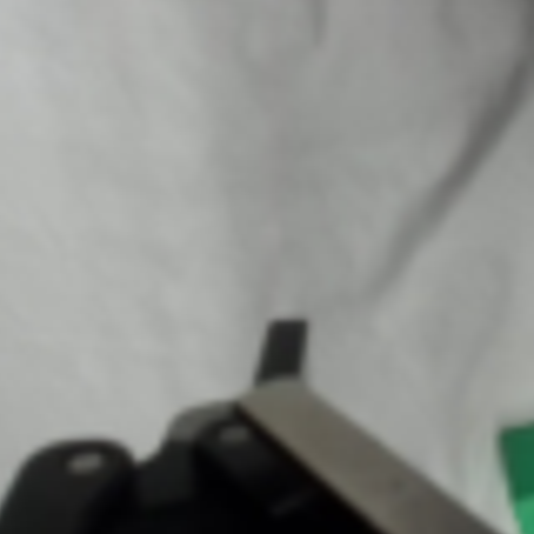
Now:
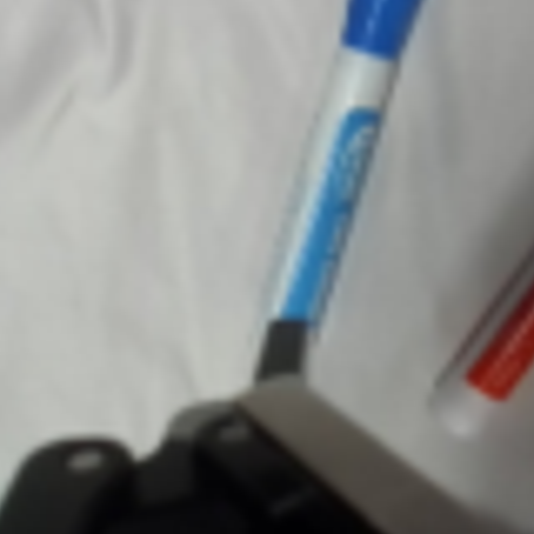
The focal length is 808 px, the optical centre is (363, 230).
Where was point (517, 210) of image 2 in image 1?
out of view
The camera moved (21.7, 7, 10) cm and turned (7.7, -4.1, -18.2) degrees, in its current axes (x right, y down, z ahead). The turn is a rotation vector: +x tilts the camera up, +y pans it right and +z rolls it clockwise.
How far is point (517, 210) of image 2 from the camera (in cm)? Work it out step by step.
Same point in image 1: out of view, so can't triangulate
Depth ≈ 22.6 cm
